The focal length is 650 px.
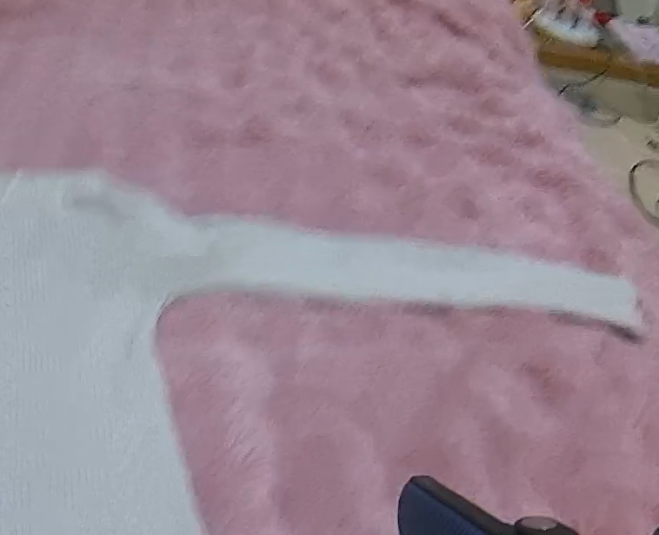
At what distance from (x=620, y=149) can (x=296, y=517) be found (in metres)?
0.826

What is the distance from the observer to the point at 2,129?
2.232ft

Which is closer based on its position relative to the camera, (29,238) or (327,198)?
(29,238)

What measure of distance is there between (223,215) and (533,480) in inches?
14.24

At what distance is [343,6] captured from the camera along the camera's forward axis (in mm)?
1036

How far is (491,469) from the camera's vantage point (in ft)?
1.355

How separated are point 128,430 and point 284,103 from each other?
0.497 metres

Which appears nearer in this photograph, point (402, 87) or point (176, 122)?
point (176, 122)

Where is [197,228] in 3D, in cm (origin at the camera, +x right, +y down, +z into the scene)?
(-11.8, -3.6, 57.7)

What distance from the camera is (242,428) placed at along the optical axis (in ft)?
1.376

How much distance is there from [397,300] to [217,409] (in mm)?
184

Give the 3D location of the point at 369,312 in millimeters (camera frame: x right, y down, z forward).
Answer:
(33, 36, 525)

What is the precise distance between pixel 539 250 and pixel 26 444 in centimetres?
47.9

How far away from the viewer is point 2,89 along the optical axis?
75.6 cm

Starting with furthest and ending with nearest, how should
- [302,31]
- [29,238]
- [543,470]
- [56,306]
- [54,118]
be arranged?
[302,31] → [54,118] → [29,238] → [56,306] → [543,470]

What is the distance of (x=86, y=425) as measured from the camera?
39.2 cm

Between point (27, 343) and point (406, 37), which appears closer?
point (27, 343)

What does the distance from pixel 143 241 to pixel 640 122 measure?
0.935 m

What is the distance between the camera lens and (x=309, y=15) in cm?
101.0

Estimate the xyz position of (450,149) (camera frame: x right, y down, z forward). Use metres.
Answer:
(0.140, -0.133, 0.716)

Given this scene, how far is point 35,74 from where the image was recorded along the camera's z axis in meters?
0.799

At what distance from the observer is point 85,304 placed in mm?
480

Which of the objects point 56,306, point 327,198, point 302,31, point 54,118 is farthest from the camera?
point 302,31
